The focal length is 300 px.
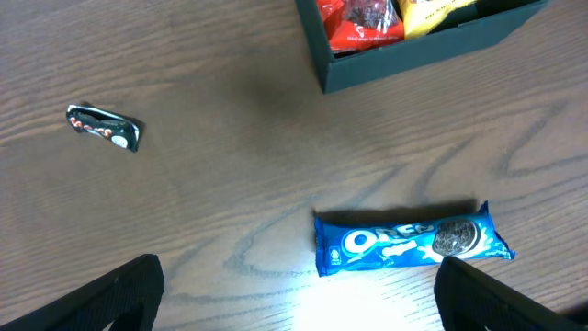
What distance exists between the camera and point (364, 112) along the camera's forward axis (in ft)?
1.088

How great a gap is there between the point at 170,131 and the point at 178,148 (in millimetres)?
23

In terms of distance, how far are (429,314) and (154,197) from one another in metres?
0.320

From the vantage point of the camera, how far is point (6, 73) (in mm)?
351

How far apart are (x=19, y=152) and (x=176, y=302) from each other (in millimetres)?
251

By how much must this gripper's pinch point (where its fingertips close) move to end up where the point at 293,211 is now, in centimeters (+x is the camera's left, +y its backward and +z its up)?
(0.2, -22.8, -1.5)

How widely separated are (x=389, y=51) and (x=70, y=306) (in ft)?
0.882

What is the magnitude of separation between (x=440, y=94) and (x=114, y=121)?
360mm

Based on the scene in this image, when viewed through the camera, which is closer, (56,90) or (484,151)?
(484,151)

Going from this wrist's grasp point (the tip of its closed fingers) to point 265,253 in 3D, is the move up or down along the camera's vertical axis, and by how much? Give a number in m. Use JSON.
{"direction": "down", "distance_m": 0.060}

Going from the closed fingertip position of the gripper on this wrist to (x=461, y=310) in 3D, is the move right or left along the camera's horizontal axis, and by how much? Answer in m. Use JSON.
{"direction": "right", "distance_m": 0.046}

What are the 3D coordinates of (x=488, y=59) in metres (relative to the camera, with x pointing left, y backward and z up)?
(-0.216, -0.333, 0.120)

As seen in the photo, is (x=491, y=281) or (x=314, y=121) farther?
(x=314, y=121)

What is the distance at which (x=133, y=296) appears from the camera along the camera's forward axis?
3.19 inches

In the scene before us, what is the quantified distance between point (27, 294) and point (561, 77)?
0.635 meters

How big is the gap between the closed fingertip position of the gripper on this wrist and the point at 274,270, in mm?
237

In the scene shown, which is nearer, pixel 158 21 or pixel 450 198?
pixel 450 198

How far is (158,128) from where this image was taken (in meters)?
0.338

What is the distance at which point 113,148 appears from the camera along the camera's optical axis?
0.337 metres

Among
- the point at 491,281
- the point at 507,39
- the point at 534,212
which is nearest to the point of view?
the point at 491,281

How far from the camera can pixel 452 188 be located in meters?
0.320

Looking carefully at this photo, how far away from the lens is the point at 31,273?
0.326 meters

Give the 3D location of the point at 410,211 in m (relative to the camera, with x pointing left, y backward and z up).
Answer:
(-0.122, -0.319, -0.049)

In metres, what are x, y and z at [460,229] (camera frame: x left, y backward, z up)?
(-0.152, -0.275, -0.059)

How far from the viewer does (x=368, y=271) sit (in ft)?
1.030

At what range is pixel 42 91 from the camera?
1.140ft

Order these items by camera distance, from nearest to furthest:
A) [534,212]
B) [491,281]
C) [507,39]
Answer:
[491,281], [534,212], [507,39]
